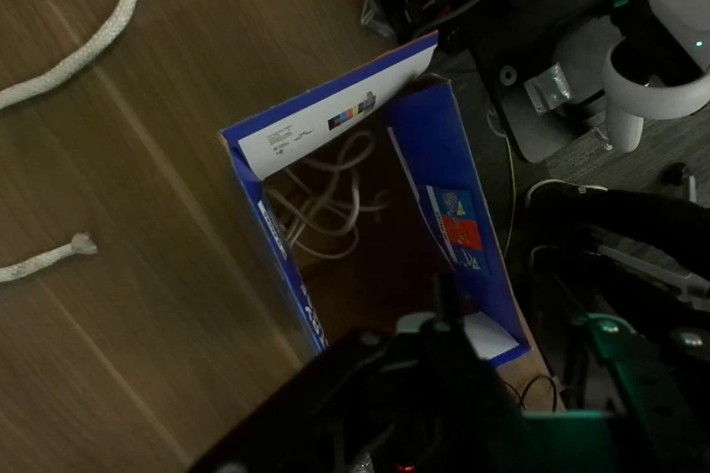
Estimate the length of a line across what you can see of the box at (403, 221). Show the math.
Actual size ~ 16.2 cm
Opposite edges: (276, 268), (482, 193)
Size in the image = sqrt((482 - 276)**2 + (268 - 193)**2) = 219 px
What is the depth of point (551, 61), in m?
0.502
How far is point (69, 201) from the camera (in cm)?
47.2
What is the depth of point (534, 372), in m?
0.711
